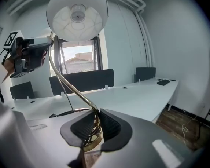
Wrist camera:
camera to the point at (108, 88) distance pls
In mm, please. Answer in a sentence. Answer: The point at (108, 88) has a depth from the camera of 723 millimetres.
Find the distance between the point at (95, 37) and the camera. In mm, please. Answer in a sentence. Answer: From where the picture was taken, the point at (95, 37) is about 844 millimetres away.
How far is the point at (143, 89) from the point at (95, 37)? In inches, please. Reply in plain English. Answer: Straight-line distance, the point at (143, 89) to the point at (95, 37): 45.0 inches.
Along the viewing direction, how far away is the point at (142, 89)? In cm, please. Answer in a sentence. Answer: The point at (142, 89) lies at roughly 60.2 centimetres from the camera.
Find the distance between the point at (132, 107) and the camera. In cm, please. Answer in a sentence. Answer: The range from the camera to the point at (132, 107) is 34.6 centimetres.
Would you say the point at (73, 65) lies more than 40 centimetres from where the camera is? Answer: Yes
